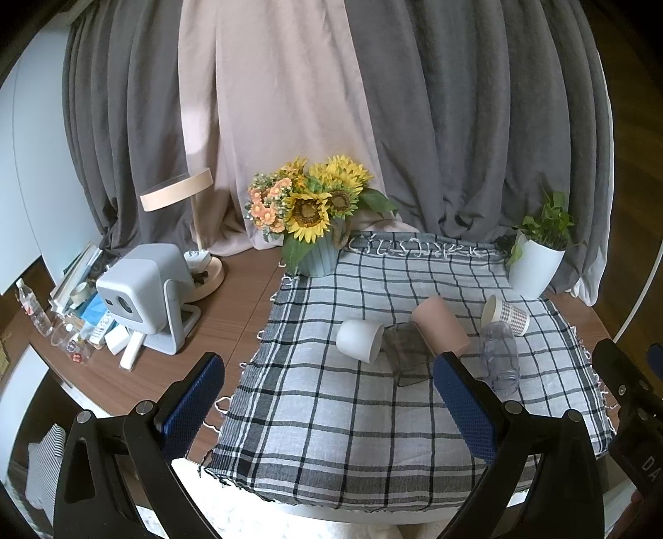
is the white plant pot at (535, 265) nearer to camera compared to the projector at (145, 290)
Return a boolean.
False
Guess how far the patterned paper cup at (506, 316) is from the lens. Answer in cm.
40.0cm.
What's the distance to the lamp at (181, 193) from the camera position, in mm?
428mm.
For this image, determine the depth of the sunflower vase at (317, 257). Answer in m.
0.583m.
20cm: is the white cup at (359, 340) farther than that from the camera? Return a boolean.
True
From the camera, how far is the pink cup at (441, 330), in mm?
392mm.
